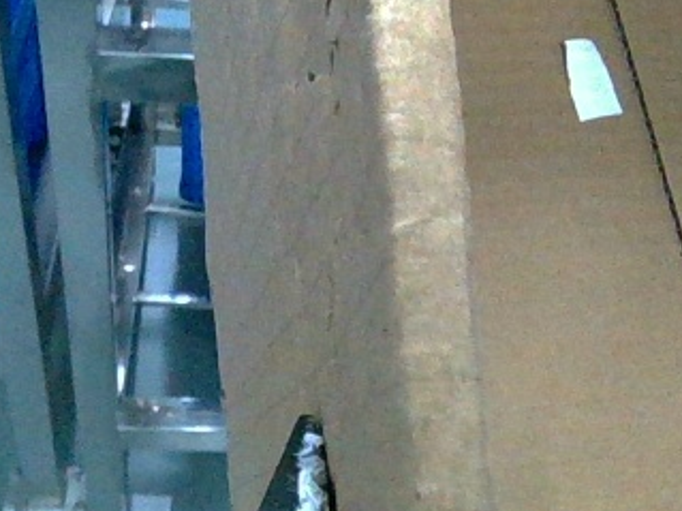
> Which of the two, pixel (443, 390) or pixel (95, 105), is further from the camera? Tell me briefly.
Measured from the camera, the farther of pixel (443, 390) and pixel (95, 105) is pixel (95, 105).
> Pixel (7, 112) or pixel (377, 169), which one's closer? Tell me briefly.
Checking pixel (377, 169) against pixel (7, 112), the one with less depth is pixel (377, 169).
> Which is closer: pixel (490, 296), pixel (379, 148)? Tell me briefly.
Comparing pixel (490, 296) with pixel (379, 148), the nearer to the camera is pixel (379, 148).
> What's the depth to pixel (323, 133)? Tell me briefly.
The depth of pixel (323, 133) is 8.2 cm.
